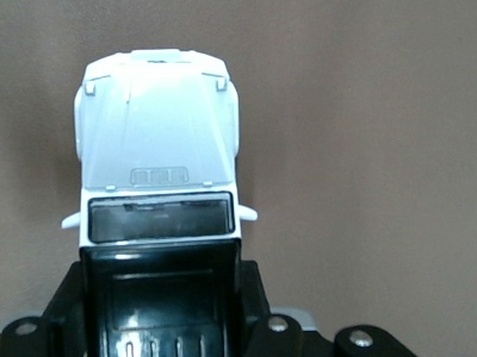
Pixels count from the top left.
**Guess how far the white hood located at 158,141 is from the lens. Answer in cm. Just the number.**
12.8

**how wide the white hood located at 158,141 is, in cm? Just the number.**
4.7

